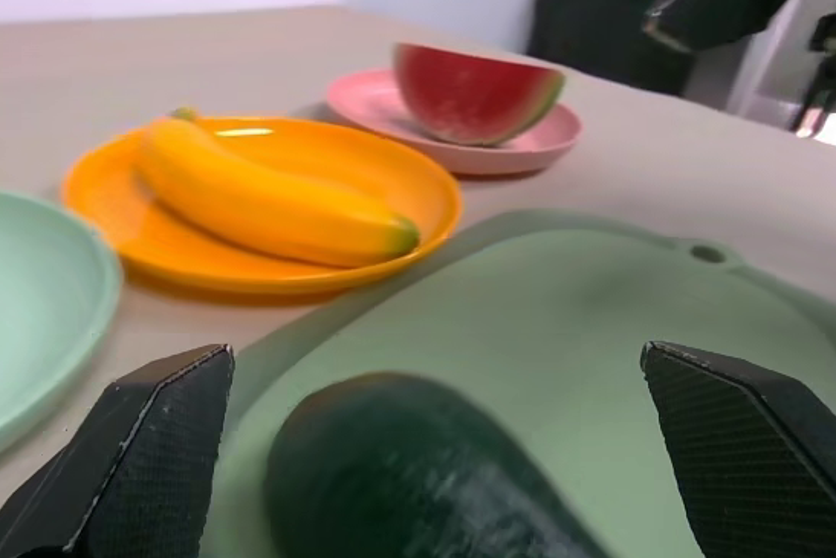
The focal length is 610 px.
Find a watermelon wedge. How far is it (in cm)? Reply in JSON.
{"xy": [468, 101], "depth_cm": 38.4}
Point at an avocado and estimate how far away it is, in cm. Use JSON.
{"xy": [424, 537], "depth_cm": 10.6}
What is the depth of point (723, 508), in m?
0.078
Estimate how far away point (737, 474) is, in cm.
7.5
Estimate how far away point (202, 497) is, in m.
0.089
